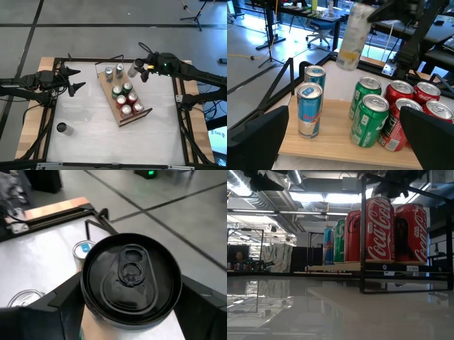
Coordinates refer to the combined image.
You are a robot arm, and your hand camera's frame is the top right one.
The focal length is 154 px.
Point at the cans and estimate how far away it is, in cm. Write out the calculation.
Position in the image: (371, 120)
Opposite edges: (354, 116), (383, 125)
Size in the image = sqrt((383 - 354)**2 + (125 - 116)**2) = 30 px
Physical size ~ 6.0 cm
Distance = focal length * physical size / size in the image = 154 * 6.0 / 30 = 30.8 cm
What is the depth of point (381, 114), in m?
0.298
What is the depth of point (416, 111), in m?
0.092
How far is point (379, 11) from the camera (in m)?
0.314
